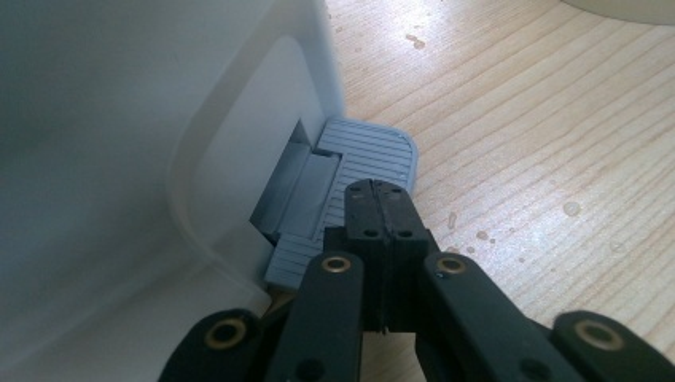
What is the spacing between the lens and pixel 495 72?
0.15 m

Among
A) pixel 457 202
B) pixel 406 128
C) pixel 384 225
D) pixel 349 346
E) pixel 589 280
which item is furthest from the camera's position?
pixel 406 128

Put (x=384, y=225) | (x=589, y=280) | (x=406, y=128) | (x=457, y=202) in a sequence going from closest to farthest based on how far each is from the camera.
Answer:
(x=384, y=225) → (x=589, y=280) → (x=457, y=202) → (x=406, y=128)

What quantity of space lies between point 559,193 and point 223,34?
118mm

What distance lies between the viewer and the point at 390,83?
0.17 m

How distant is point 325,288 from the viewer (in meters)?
0.06

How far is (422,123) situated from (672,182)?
0.09m

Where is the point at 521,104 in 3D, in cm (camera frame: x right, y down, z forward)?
(7.7, -3.6, 14.4)

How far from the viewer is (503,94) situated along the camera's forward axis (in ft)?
0.49

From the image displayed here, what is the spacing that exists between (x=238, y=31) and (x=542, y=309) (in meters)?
0.11

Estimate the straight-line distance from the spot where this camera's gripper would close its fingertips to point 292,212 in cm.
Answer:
2.7

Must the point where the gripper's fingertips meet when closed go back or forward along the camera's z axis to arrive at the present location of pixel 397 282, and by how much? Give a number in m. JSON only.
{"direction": "back", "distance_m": 0.037}

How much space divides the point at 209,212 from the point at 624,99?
15.8 centimetres

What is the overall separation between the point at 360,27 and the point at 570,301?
164 millimetres

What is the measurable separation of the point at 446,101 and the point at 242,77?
10.0 cm

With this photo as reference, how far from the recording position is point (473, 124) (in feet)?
0.47

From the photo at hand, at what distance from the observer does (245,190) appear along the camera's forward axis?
0.10m

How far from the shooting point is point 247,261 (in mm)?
107

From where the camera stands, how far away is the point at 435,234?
0.12 m

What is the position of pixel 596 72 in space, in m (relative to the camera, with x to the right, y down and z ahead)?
(0.109, -0.050, 0.144)

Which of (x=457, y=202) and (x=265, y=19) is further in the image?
(x=457, y=202)

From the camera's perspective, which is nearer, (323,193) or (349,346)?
(349,346)

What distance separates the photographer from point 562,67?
0.15m

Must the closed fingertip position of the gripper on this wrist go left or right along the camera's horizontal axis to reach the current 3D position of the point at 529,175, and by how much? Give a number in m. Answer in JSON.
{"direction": "right", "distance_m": 0.061}

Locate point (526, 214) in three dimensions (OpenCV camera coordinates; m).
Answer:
(0.066, 0.008, 0.120)

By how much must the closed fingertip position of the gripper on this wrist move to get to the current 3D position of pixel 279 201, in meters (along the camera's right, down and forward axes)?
(-0.030, -0.004, 0.010)

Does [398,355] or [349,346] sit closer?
[349,346]
